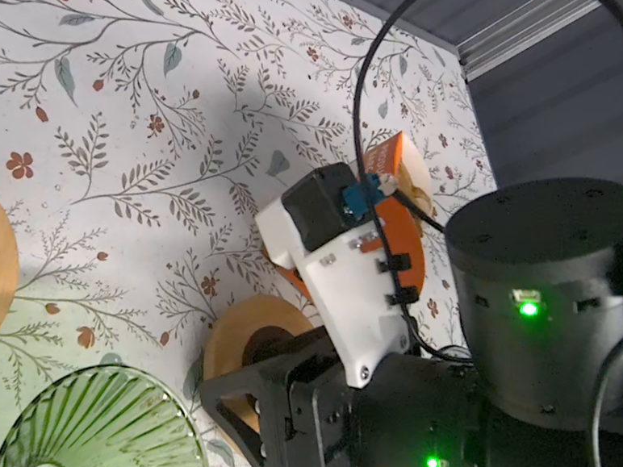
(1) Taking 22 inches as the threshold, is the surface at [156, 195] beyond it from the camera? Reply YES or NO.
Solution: NO
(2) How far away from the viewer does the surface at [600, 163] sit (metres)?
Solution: 0.754 metres from the camera.
